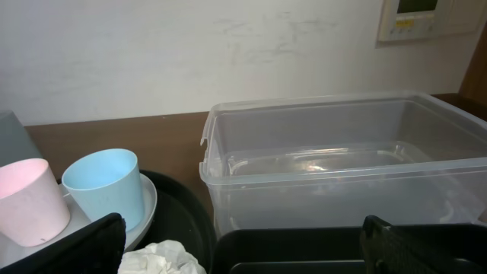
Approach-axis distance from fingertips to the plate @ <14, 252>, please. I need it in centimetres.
About 12.9 centimeters
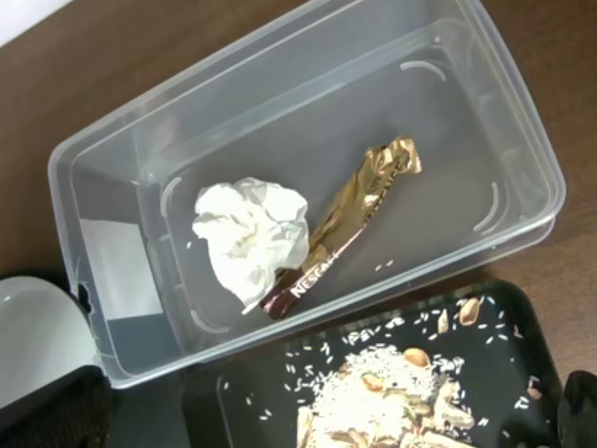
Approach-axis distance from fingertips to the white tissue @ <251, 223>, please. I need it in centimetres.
About 25.0 centimeters
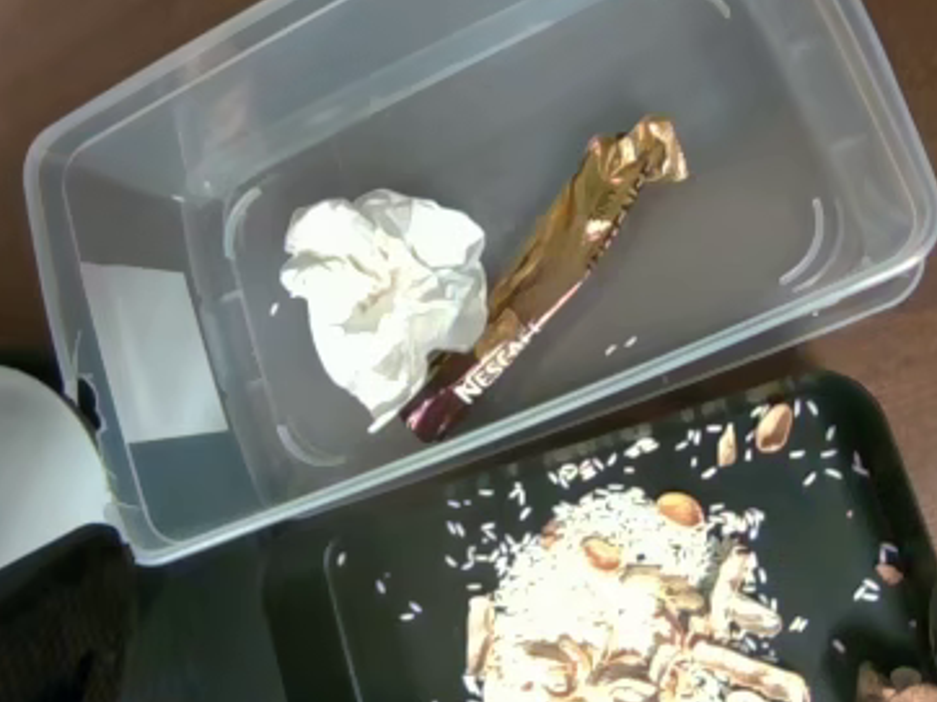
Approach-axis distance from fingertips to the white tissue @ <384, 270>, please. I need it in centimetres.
About 24.9 centimeters
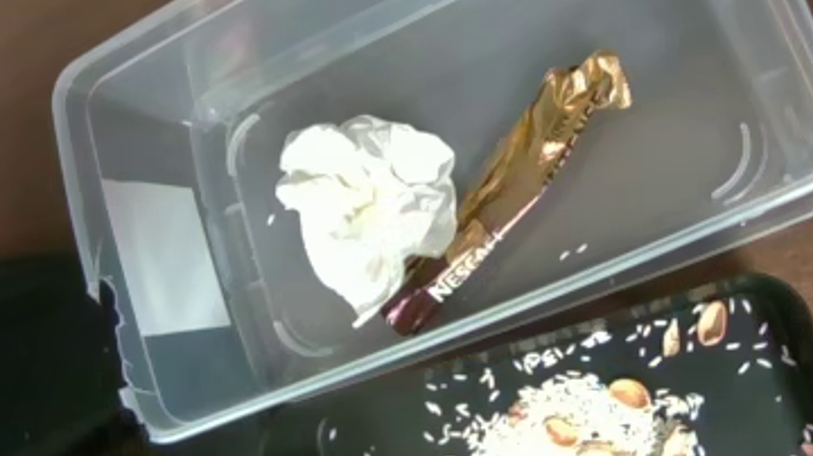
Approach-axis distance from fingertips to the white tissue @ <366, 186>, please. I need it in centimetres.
About 24.8 centimeters
